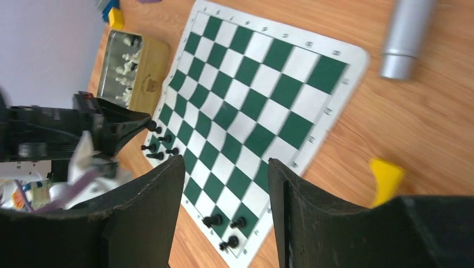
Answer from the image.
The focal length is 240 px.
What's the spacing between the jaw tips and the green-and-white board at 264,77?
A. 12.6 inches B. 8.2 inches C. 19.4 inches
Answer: B.
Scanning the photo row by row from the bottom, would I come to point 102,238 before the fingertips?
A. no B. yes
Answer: B.
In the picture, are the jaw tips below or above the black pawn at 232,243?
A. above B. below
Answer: A.
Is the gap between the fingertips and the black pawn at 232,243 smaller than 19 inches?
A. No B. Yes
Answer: B.
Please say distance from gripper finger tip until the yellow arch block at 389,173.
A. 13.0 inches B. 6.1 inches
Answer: B.
